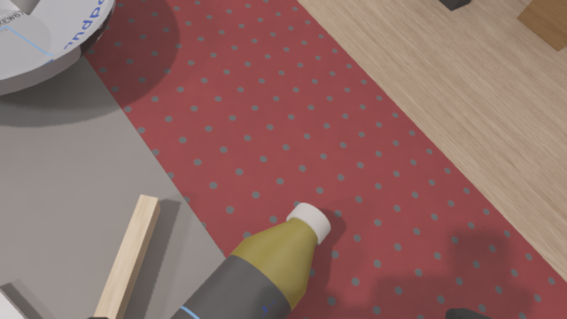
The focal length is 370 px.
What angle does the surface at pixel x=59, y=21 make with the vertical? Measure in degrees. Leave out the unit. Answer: 60
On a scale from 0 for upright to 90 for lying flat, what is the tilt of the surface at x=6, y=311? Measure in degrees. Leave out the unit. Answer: 90
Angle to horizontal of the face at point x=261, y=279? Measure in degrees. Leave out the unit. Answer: 1
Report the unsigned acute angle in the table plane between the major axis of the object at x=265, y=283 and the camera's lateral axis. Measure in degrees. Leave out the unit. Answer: 51
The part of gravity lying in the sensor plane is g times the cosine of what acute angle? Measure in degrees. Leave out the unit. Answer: 57
